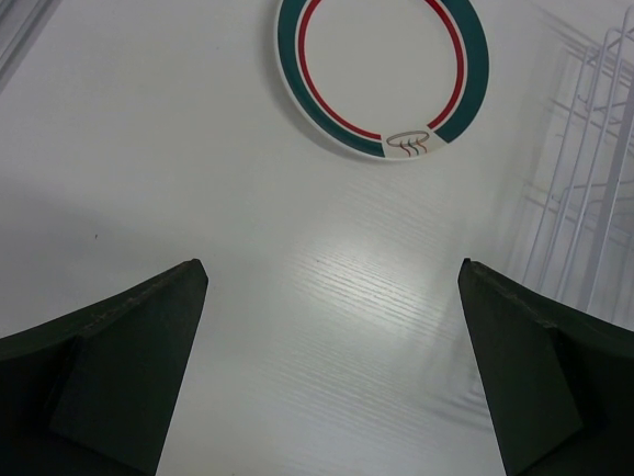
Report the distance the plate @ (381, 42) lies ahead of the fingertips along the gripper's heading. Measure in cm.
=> 29.3
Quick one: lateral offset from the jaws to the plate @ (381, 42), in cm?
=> right: 3.8
